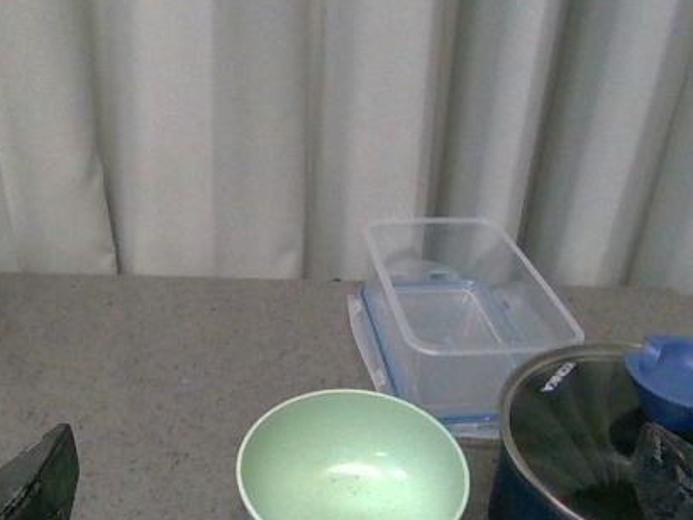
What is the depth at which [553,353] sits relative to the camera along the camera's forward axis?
435 millimetres

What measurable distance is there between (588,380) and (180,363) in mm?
316

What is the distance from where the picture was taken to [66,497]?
92mm

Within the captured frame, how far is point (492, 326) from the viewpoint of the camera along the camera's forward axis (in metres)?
0.63

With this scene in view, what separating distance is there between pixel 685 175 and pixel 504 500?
44.8 cm

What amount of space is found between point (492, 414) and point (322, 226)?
10.68 inches

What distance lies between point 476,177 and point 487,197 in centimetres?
2.2

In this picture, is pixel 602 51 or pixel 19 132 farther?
pixel 602 51

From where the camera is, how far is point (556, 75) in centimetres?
64.6

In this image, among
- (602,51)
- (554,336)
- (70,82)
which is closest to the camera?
(554,336)

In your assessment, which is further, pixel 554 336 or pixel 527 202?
pixel 527 202

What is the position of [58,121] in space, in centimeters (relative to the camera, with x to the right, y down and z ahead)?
(-25.7, -12.4, 58.6)

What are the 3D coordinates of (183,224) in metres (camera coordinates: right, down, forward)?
(-0.161, -0.035, 0.657)

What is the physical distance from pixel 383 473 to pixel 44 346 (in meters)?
0.32

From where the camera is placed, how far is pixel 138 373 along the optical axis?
541mm

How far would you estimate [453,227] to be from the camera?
68.4 cm

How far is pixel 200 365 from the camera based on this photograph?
21.83 inches

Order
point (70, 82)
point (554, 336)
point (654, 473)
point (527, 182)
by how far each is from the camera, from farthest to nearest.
point (527, 182), point (70, 82), point (554, 336), point (654, 473)

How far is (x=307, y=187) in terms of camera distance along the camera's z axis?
0.67m

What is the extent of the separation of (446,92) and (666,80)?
19.1 centimetres

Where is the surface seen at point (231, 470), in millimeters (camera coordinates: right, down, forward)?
(-79, 145, 453)

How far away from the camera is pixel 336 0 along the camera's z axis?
58.1 centimetres

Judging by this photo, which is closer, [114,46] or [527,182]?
[114,46]
